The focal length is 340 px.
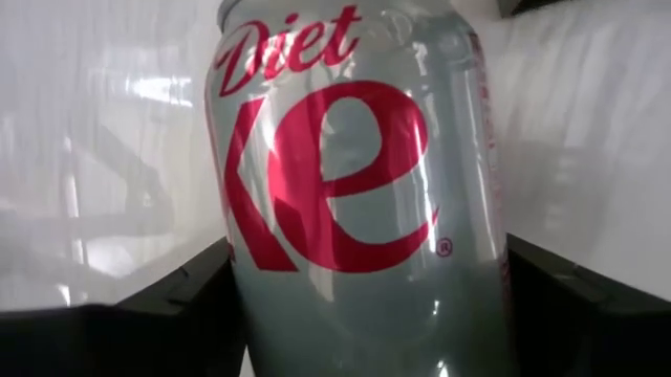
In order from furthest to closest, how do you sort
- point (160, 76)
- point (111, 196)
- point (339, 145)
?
point (111, 196) → point (160, 76) → point (339, 145)

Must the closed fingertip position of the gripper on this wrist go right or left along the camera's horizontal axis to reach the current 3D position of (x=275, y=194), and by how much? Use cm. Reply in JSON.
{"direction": "left", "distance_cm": 2.2}

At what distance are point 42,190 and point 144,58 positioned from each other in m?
0.11

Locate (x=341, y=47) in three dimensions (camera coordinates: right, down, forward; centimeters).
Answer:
(0.1, -2.6, 6.2)

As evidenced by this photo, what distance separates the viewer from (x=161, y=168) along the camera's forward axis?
163 mm

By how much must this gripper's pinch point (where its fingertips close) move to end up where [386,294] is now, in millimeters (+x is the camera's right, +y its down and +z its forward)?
(-1, 2, -45)

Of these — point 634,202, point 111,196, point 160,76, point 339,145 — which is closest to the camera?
point 339,145

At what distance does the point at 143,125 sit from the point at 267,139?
0.12m

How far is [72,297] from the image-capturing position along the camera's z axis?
0.675 feet

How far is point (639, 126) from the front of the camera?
0.11m

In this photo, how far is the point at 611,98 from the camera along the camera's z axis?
0.11m

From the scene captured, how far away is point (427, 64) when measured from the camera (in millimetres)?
63

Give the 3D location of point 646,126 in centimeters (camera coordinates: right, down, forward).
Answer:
(9.7, -1.9, 10.5)

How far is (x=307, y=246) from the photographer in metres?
0.07

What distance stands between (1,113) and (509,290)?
10.17 inches

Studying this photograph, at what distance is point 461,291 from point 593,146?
0.08 meters

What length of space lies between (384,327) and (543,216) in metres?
0.09

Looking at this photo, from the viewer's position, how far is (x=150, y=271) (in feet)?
0.59

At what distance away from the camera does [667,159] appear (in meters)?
0.10

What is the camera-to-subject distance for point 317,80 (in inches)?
2.46

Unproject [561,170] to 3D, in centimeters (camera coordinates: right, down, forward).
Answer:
(7.7, -0.6, 11.5)

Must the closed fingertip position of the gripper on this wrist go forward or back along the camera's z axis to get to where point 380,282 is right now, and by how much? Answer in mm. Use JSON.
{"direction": "back", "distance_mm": 45}

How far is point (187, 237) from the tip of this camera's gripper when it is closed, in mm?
103

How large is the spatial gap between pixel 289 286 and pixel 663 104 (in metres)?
0.12

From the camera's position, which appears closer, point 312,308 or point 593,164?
point 312,308

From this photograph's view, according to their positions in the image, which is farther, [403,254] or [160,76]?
[160,76]

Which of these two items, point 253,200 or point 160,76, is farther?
point 160,76
